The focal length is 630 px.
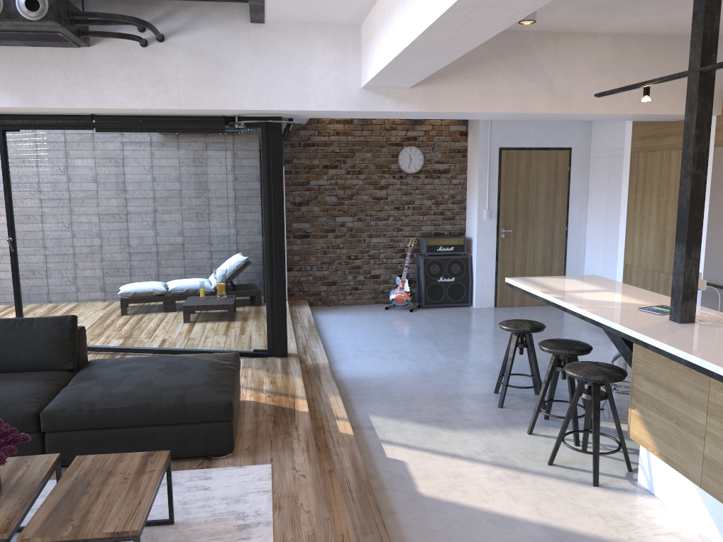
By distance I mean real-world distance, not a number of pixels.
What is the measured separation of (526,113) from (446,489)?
3045 mm

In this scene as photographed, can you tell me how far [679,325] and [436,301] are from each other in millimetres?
4943

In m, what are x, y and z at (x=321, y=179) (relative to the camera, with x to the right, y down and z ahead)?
(-0.53, -1.21, 8.39)

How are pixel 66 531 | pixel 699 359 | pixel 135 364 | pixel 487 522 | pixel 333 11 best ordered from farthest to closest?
pixel 333 11
pixel 135 364
pixel 487 522
pixel 699 359
pixel 66 531

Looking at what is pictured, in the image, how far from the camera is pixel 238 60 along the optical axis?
461 cm

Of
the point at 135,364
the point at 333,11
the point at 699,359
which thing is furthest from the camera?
the point at 333,11

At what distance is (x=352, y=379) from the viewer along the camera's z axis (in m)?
5.51

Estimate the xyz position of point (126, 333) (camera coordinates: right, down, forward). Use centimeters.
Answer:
(-214, 57, 571)

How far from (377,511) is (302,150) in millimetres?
5918

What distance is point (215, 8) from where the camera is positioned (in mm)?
4531

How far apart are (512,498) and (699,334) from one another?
1352 mm

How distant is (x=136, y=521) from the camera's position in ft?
7.28

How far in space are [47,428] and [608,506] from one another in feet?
9.92

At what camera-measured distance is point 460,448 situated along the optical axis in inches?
162

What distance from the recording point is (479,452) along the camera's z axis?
13.3 ft

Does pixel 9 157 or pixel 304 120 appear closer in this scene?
pixel 9 157

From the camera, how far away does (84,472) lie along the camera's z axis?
8.51ft

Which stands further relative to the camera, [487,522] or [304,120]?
[304,120]

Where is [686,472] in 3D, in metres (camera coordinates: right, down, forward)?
(1.60, 0.99, 3.08)

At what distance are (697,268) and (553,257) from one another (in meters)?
4.97

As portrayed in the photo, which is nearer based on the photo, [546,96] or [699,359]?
[699,359]

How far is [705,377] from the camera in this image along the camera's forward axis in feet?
9.63

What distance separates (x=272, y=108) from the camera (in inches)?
185
